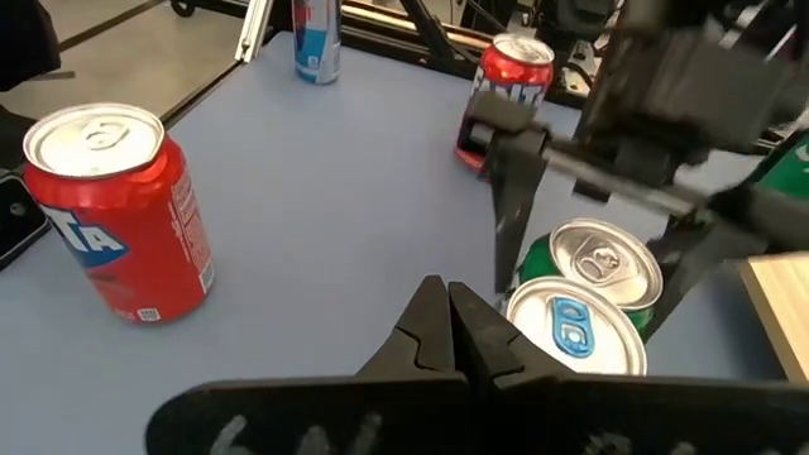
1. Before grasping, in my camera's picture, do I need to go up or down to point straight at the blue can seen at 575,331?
down
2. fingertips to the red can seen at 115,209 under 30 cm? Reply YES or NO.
YES
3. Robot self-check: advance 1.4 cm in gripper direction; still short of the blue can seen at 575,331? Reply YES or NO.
YES
